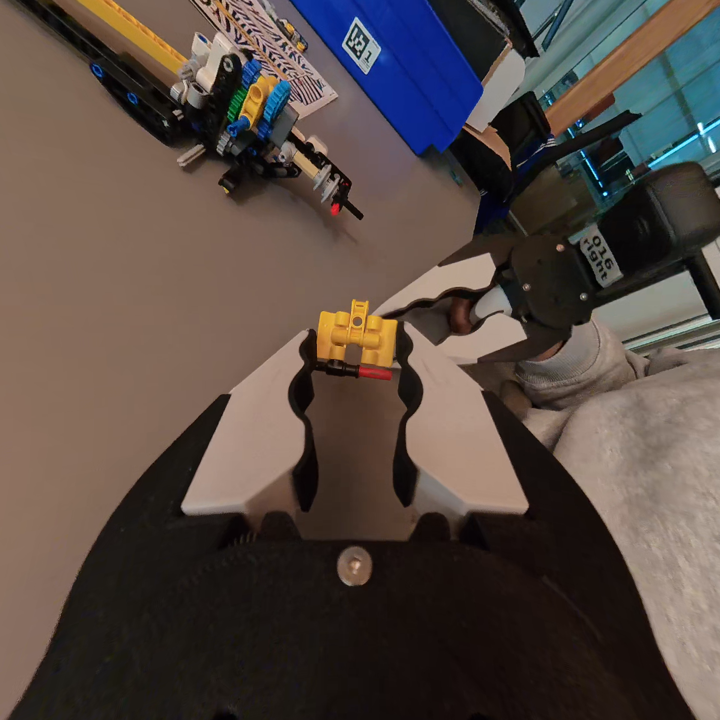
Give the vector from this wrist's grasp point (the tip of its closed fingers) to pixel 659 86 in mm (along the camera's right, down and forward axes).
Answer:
(4007, -3642, 3885)

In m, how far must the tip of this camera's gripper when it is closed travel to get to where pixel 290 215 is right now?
0.122

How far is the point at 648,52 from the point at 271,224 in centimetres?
288.3

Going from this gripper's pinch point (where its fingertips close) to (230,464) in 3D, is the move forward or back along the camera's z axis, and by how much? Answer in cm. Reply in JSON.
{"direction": "back", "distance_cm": 8.1}

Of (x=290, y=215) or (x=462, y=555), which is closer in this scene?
(x=462, y=555)

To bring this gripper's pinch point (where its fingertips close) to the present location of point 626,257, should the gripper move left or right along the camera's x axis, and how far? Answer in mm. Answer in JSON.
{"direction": "right", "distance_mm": 157}

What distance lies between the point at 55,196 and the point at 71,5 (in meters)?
0.135

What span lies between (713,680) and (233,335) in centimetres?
28.5

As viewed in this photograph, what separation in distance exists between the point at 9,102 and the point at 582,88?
2.916 metres

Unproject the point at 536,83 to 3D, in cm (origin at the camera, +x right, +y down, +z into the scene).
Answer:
(269.4, -422.8, 461.2)

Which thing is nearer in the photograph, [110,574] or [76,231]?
[110,574]

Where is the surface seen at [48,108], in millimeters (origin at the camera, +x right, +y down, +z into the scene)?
(-145, -117, 140)

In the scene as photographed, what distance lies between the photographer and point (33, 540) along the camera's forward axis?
0.092m

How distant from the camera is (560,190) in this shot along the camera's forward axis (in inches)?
147.91

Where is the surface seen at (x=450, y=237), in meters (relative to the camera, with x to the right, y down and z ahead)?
(0.119, -0.161, 0.398)

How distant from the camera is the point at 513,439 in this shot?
0.257 feet

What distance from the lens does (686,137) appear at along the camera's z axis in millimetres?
4041

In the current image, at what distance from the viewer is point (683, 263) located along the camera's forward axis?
55.5cm

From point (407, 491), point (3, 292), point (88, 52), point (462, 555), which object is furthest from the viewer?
point (88, 52)

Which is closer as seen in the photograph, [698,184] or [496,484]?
[496,484]

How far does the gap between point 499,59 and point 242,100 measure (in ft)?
1.235

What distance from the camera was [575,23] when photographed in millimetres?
4359

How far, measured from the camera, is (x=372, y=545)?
0.053 metres

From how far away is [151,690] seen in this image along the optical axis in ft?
0.126

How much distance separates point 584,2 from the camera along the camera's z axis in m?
4.274

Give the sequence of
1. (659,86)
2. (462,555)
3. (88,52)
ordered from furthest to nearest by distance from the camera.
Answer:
(659,86) → (88,52) → (462,555)

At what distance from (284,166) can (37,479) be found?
0.210 meters
